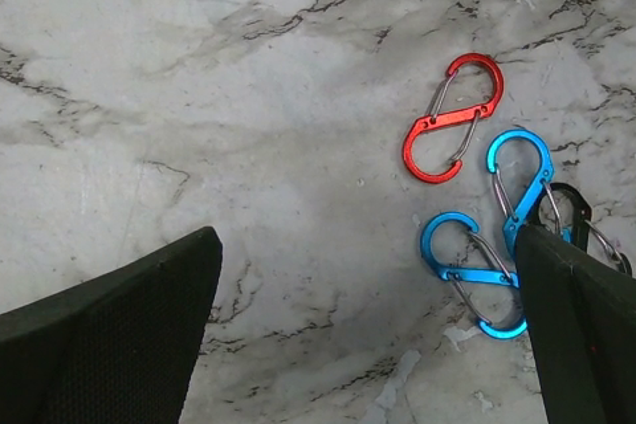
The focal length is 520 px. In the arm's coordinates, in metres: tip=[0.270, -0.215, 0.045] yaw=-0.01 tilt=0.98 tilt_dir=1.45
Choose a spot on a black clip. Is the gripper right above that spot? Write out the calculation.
Black clip: pixel (577, 213)
Spot straight below the gripper: (356, 235)
Error right in the image ≈ 0.082 m
Error up in the image ≈ 0.007 m
Image right, in the arm's axes = (cos(yaw), sin(yaw)) = (cos(-0.01), sin(-0.01)) = (1.000, -0.010)
Image up, in the arm's axes = (-sin(yaw), cos(yaw)) = (0.010, 1.000)
Move = error right * image right + error up * image up = 0.082 * (1.000, -0.010) + 0.007 * (0.010, 1.000) = (0.082, 0.006) m
New position = tip + move = (0.270, -0.215) + (0.082, 0.006) = (0.352, -0.209) m
Length of the move = sqrt(0.082^2 + 0.006^2) = 0.082 m
Lined up (within 0.02 m)? 0.082 >= 0.02, so no
